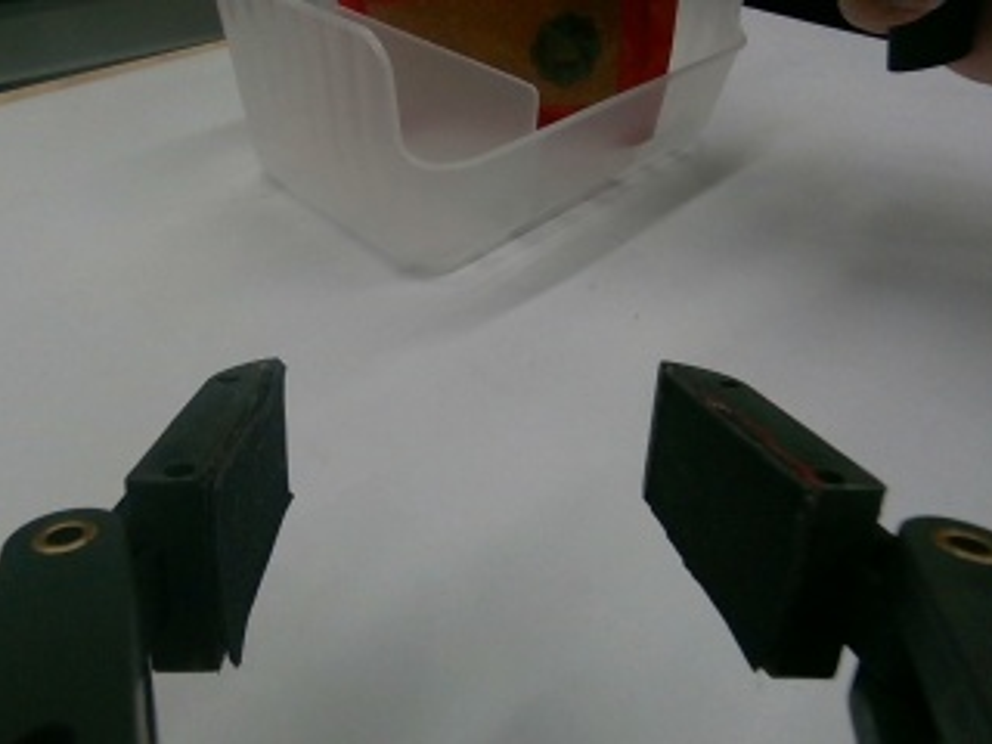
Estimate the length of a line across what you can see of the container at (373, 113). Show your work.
Physical size ~ 22.0 cm
Edge pixels: (252, 136), (692, 136)
Size in the image = 692 - 252 = 440 px
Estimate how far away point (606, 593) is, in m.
0.175
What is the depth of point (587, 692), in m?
0.157
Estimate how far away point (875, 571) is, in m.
0.068
